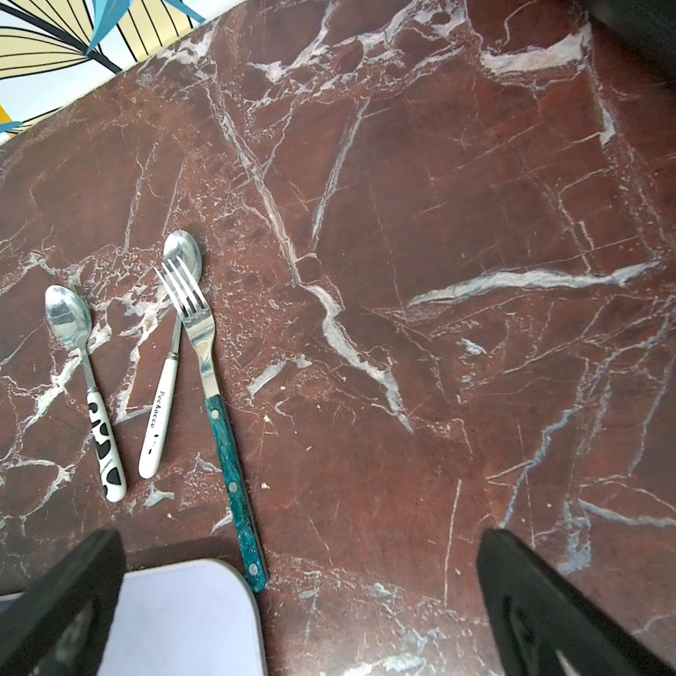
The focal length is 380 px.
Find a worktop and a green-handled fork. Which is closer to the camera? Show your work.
Worktop: at (467, 294), depth ≈ 23.6 cm
Green-handled fork: at (217, 421), depth ≈ 26.0 cm
Depths: 23.6 < 26.0
Answer: worktop
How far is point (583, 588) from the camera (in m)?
0.185
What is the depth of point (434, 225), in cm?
25.3
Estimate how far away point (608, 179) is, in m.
0.224
